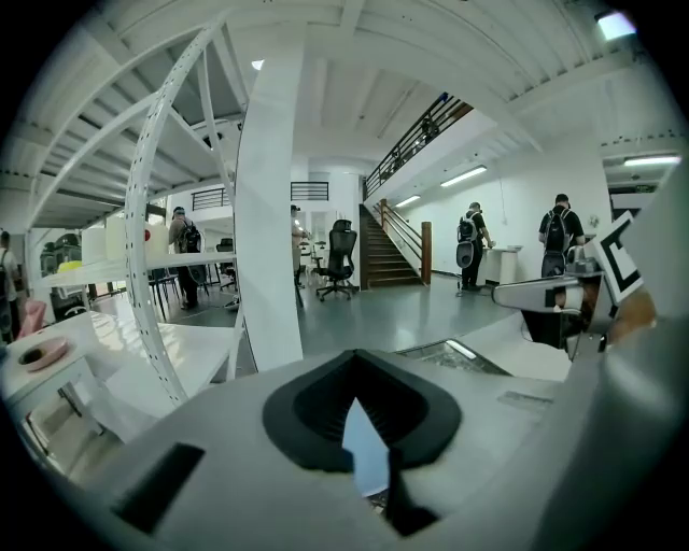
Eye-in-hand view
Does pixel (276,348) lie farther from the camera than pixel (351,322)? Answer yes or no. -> no
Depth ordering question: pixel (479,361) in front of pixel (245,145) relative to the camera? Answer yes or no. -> yes
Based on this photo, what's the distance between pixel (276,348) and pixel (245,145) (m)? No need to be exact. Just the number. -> 1.0
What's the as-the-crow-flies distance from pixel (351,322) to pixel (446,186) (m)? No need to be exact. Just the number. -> 4.3
